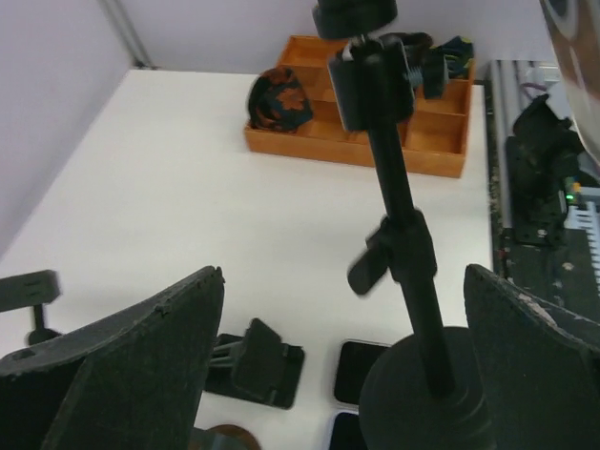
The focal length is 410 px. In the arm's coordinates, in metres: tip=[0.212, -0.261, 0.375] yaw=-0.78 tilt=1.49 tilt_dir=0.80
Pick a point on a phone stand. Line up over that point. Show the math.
Phone stand: at (255, 364)
Going straight down, the gripper lands at: (378, 427)
Error right in the image ~ -0.119 m
Error up in the image ~ 0.049 m
Image right, in the arm's axes = (cos(yaw), sin(yaw)) = (cos(-0.78), sin(-0.78)) = (0.711, -0.703)
Image up, in the arm's axes = (-sin(yaw), cos(yaw)) = (0.703, 0.711)
Move = error right * image right + error up * image up = -0.119 * (0.711, -0.703) + 0.049 * (0.703, 0.711) = (-0.050, 0.118) m
Goal = tip + move = (0.212, -0.261) + (-0.050, 0.118) = (0.162, -0.143) m
Distance to move = sqrt((-0.050)**2 + 0.118**2) = 0.128 m
Lined up before the move (within 0.02 m)? 0.128 >= 0.02, so no
